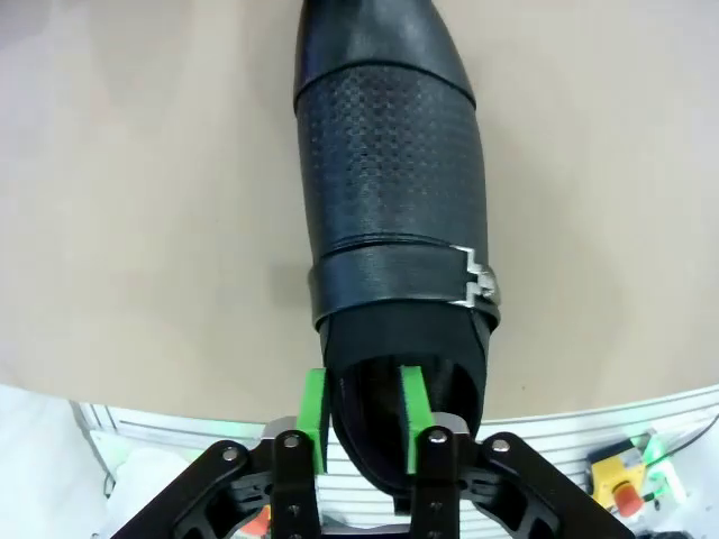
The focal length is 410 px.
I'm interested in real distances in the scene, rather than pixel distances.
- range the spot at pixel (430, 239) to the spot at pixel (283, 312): 0.126 m.
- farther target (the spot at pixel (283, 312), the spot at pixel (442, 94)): The spot at pixel (283, 312).
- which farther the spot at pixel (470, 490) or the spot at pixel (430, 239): The spot at pixel (430, 239).
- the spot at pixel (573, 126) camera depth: 0.197 m.
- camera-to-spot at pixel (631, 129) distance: 0.194 m.
